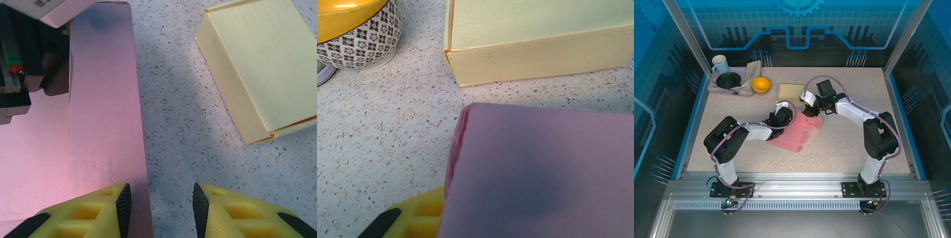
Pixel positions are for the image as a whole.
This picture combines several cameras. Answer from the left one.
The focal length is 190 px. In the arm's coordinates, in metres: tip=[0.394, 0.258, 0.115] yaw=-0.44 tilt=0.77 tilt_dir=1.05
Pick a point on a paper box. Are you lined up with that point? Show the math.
Paper box: pixel (101, 109)
Where the gripper would land if lowered vertically: (153, 187)
Gap right in the image ≈ -0.032 m
Gap up in the image ≈ 0.042 m
Image right, in the arm's axes = (cos(yaw), sin(yaw)) = (cos(-0.44), sin(-0.44)) = (0.905, -0.426)
Image up, in the arm's axes = (-sin(yaw), cos(yaw)) = (0.426, 0.905)
Move = gap right × image right + gap up × image up = -0.032 × (0.905, -0.426) + 0.042 × (0.426, 0.905) = (-0.011, 0.052) m
Goal = tip + move = (0.394, 0.258) + (-0.011, 0.052) = (0.383, 0.310) m
Distance to move = √((-0.011)² + 0.052²) = 0.053 m
Lined up (within 0.02 m)? 0.053 ≥ 0.02, so no
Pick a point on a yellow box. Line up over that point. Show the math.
Yellow box: pixel (257, 64)
Where the gripper would land if lowered vertically: (153, 187)
Gap right in the image ≈ 0.102 m
Gap up in the image ≈ 0.115 m
Image right, in the arm's axes = (cos(yaw), sin(yaw)) = (cos(-0.44), sin(-0.44)) = (0.905, -0.426)
Image up, in the arm's axes = (-sin(yaw), cos(yaw)) = (0.426, 0.905)
Move = gap right × image right + gap up × image up = 0.102 × (0.905, -0.426) + 0.115 × (0.426, 0.905) = (0.141, 0.061) m
Goal = tip + move = (0.394, 0.258) + (0.141, 0.061) = (0.535, 0.319) m
Distance to move = √(0.141² + 0.061²) = 0.154 m
Lined up already (within 0.02 m)? 0.154 ≥ 0.02, so no
